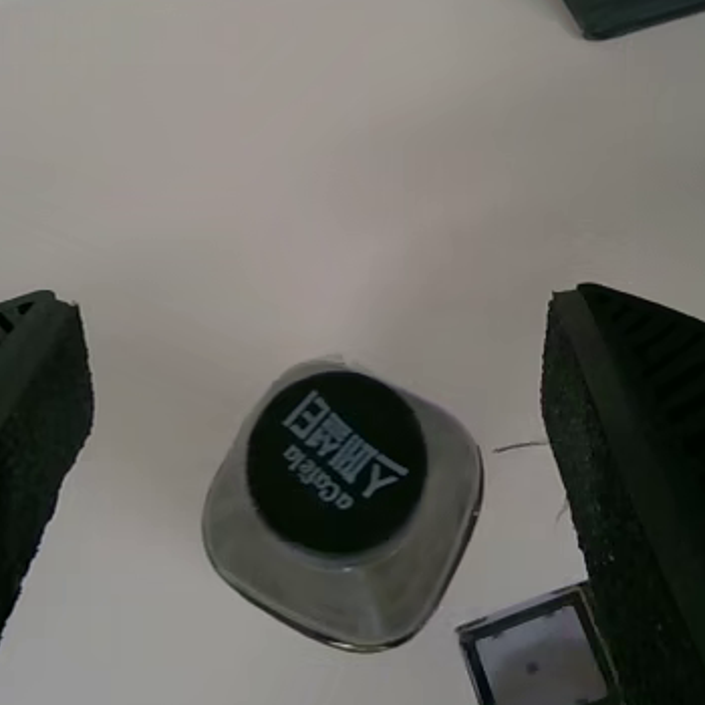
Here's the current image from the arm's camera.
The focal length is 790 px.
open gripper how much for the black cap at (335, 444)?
0.037 meters
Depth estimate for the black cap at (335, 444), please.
0.162 meters
